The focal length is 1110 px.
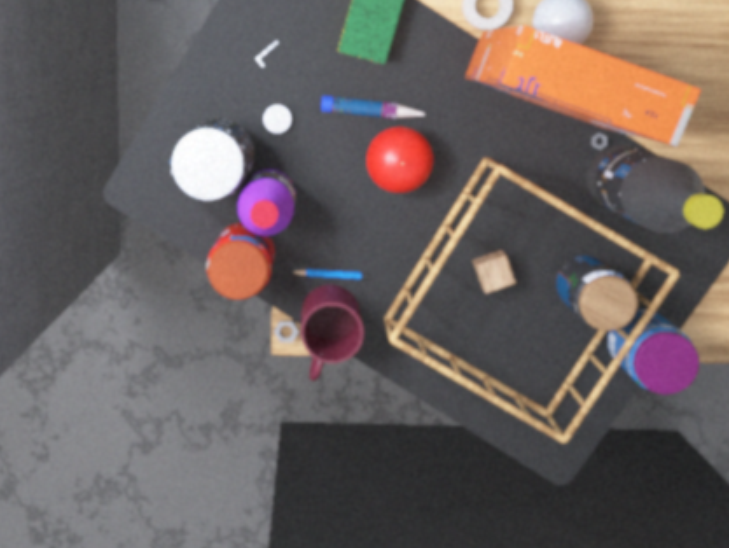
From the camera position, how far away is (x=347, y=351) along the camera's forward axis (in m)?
1.303

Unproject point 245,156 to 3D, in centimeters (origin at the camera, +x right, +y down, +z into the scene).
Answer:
(-13.0, -12.8, 120.9)

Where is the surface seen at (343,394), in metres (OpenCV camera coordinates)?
(-0.042, 0.234, 2.173)

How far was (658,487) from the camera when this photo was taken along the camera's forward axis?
6.282ft

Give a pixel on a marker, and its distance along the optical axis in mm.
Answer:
(366,107), 1310 mm

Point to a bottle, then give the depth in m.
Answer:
[651,189], 1.146 m

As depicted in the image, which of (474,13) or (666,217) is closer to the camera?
(666,217)

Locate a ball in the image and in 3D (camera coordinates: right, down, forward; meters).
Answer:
(565, 16), at (0.223, -0.286, 1.255)

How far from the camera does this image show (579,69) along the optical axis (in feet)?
3.474

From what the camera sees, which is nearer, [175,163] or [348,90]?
[175,163]

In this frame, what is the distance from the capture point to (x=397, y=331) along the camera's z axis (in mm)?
1276

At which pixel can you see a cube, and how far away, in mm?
[493,272], 1336 mm

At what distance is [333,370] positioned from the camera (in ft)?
7.095

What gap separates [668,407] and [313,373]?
3.663 feet

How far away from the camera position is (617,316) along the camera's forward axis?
4.133ft

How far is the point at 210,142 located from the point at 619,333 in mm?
526

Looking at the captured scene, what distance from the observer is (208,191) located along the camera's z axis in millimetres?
1196

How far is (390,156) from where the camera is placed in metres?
1.272

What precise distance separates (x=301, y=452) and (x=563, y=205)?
0.918 meters

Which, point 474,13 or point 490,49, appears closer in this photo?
point 490,49

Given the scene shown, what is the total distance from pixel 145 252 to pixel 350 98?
900 millimetres
